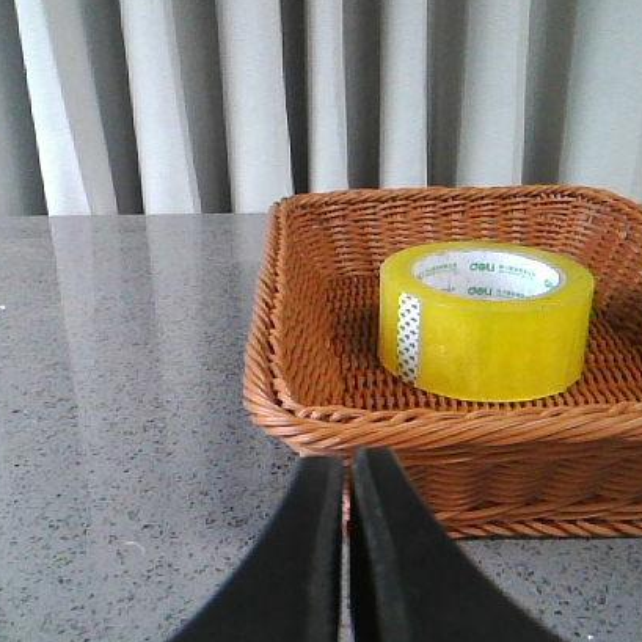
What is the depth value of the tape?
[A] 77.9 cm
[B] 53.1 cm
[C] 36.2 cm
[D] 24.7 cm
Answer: C
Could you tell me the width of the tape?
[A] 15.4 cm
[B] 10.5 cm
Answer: B
